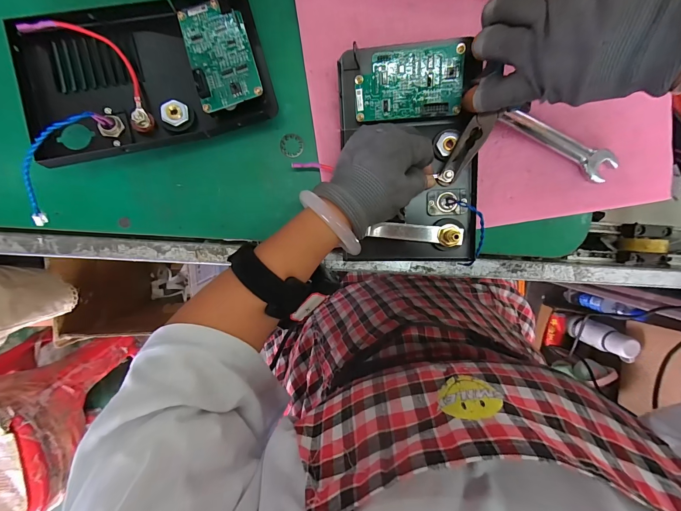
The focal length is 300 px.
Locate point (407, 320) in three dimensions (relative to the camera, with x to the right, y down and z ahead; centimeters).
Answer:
(7.1, 6.8, 31.9)

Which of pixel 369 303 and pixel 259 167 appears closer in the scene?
pixel 259 167

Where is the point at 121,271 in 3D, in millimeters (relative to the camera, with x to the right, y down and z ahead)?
(-572, 43, 789)

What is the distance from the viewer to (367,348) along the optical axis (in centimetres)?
31.6

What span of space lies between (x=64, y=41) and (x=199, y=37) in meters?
0.118

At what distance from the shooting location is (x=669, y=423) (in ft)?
0.646

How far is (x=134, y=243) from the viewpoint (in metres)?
0.314

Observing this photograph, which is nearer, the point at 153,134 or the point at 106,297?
the point at 153,134

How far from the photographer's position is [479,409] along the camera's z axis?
16.9cm

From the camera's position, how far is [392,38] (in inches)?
11.81

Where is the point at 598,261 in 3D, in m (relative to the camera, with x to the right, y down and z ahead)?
(0.335, 0.008, 0.393)

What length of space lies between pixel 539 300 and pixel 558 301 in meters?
0.082

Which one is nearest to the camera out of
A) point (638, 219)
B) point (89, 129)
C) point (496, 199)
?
point (89, 129)

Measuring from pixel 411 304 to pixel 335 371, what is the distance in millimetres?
114

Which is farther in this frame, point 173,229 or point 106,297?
point 106,297

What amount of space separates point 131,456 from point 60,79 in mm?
308

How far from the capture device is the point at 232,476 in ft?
0.602

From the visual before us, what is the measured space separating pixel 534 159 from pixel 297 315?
29.6cm

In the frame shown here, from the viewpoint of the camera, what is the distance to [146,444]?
18.0cm

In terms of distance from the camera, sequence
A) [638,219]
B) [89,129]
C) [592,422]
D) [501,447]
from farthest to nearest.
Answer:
[638,219]
[89,129]
[592,422]
[501,447]

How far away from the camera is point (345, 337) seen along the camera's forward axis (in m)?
0.341

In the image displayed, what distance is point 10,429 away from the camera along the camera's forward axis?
589mm

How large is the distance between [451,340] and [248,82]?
0.310m
